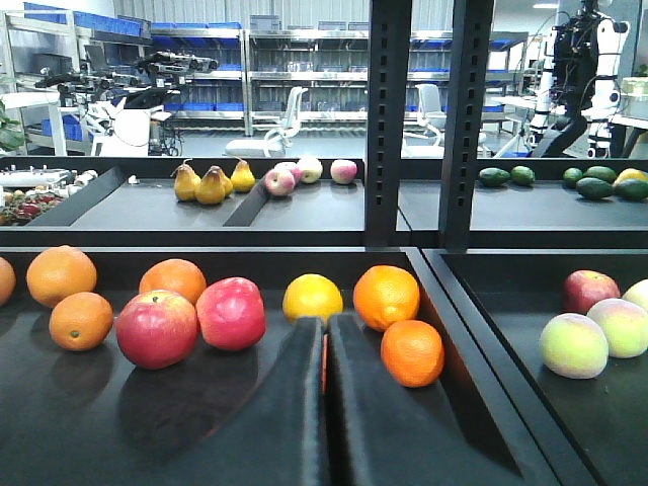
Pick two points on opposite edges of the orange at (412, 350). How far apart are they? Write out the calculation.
True size ≈ 7.4 cm
Edge pixels: (412, 320), (412, 387)
Apparent size = 387 - 320 = 67 px
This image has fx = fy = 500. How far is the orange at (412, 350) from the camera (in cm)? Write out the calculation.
Distance = focal length * true size / apparent size = 500 * 7.4 / 67 = 55.2 cm
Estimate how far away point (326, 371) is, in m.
0.104
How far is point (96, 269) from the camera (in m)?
0.814
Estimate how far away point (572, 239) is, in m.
0.924
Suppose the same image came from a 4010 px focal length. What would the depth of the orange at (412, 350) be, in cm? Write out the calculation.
Distance = focal length * true size / apparent size = 4010 * 7.4 / 67 = 442.9 cm
